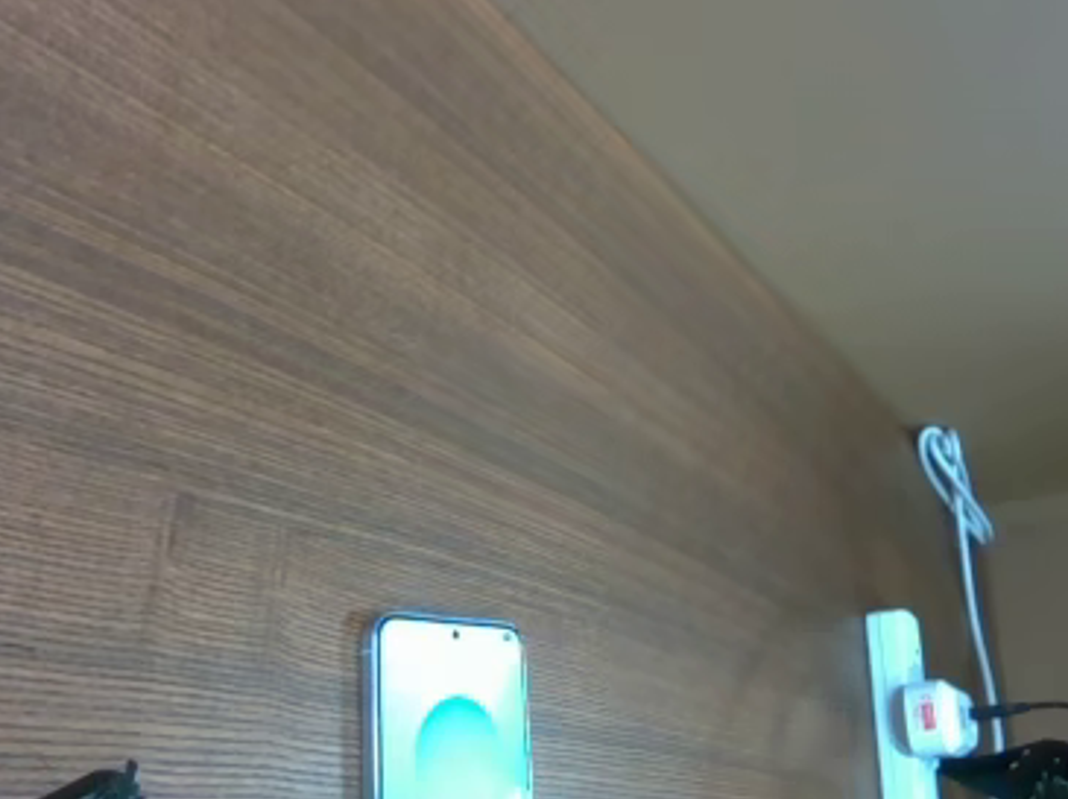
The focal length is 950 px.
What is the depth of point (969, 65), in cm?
48.7
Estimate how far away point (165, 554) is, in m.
0.248
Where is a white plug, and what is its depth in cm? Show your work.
Pixel: (937, 706)
Edges: (935, 680), (943, 755)
Span in the image = √((943 - 935)² + (755 - 680)²) = 75 px
Physical span ≈ 4.9 cm
Distance = focal length × physical span / span in the image = 950 × 4.9 / 75 = 62.1 cm
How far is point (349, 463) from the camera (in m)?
0.308
